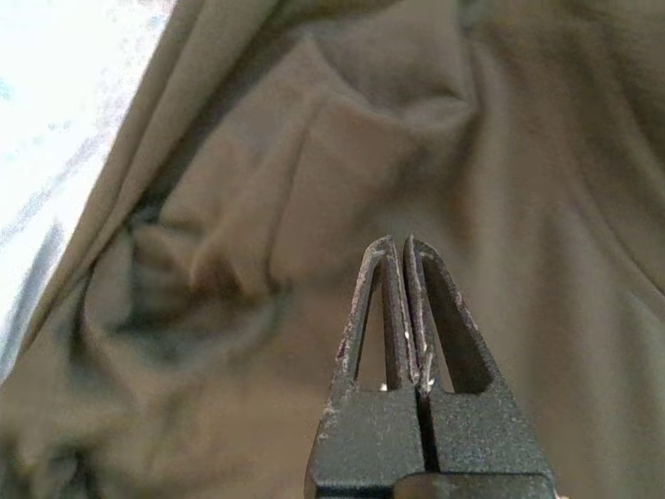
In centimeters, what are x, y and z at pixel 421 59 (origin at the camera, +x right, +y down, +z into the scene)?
(3.1, -6.7, 15.4)

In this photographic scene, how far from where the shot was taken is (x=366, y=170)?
151 mm

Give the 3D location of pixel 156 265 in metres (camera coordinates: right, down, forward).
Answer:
(-0.065, 0.006, 0.170)

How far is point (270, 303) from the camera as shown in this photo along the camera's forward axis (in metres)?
0.161

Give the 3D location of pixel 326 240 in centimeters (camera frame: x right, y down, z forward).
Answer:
(-0.2, -0.3, 15.5)

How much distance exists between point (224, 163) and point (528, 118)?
0.358 feet

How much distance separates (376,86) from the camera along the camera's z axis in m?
0.157

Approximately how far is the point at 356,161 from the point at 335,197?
14 millimetres

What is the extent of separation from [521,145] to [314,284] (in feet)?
0.289

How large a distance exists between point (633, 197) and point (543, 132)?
0.039 m

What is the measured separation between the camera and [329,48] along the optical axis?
0.525ft

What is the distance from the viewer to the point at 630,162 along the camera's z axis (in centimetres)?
14.7

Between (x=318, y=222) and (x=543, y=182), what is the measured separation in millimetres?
80

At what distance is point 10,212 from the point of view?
17.8 cm

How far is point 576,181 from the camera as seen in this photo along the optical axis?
151mm

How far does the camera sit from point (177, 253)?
16.7 cm

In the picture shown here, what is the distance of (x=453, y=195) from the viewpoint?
6.03 inches
